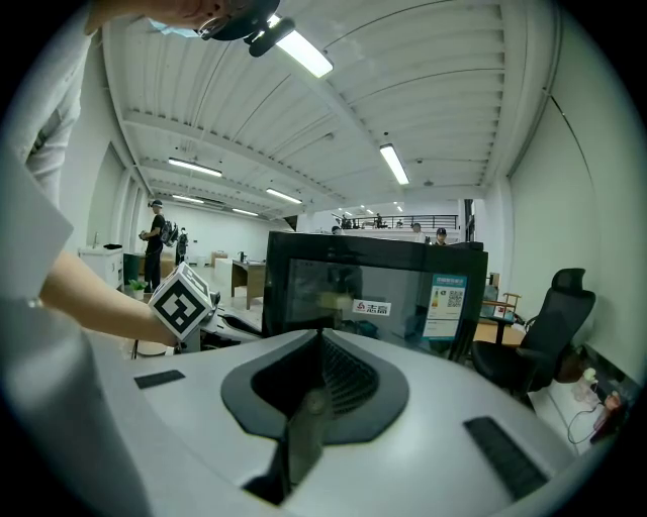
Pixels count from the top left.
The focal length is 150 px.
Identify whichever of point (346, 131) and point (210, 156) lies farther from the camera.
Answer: point (210, 156)
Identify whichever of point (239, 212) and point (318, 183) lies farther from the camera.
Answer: point (239, 212)
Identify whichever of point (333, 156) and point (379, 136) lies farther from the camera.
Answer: point (333, 156)
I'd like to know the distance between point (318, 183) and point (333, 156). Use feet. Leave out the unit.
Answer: 3.9
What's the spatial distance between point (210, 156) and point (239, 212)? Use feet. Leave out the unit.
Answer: 7.1
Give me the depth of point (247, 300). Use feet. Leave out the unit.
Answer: 7.7
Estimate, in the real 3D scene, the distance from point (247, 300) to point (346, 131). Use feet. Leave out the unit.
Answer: 10.2
